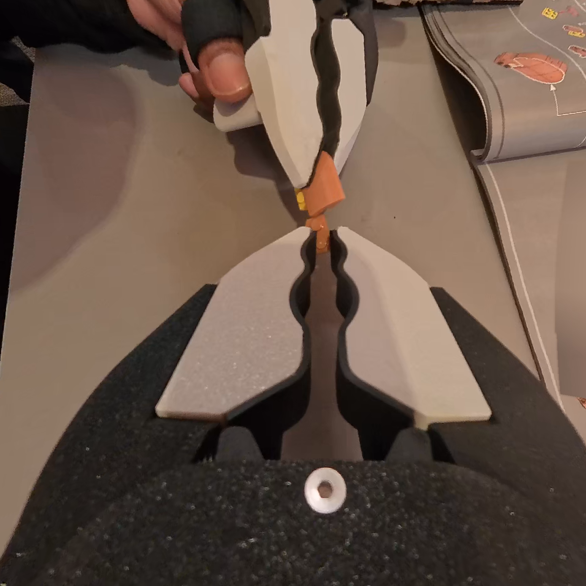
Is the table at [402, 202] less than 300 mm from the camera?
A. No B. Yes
B

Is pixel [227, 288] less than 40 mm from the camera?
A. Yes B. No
B

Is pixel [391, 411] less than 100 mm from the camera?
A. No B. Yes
B

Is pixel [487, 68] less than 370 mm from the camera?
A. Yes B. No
A

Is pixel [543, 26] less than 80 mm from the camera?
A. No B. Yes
A

